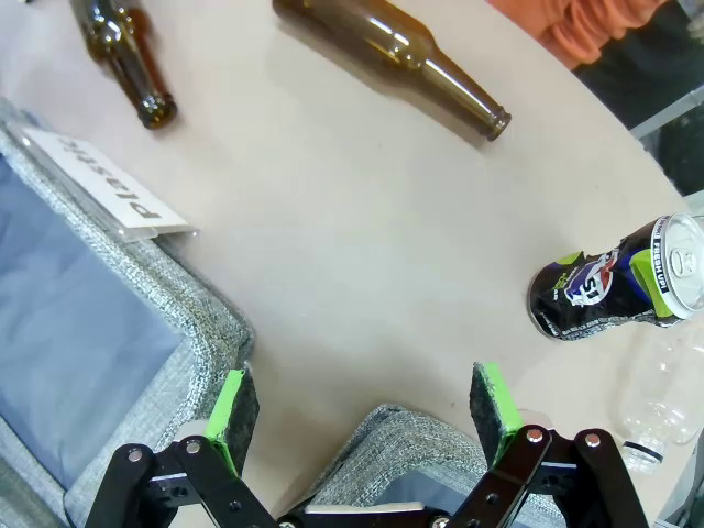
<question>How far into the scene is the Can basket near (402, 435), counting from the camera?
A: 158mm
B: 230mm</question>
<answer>B</answer>
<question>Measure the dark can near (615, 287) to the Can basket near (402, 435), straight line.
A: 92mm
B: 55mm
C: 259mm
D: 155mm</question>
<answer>D</answer>
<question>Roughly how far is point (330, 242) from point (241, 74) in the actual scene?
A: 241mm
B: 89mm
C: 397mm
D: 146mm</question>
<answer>D</answer>
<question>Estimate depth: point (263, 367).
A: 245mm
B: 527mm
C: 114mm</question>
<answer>A</answer>
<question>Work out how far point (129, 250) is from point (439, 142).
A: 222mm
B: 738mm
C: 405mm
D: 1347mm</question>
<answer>A</answer>
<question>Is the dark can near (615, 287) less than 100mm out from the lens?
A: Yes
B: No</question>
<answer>B</answer>
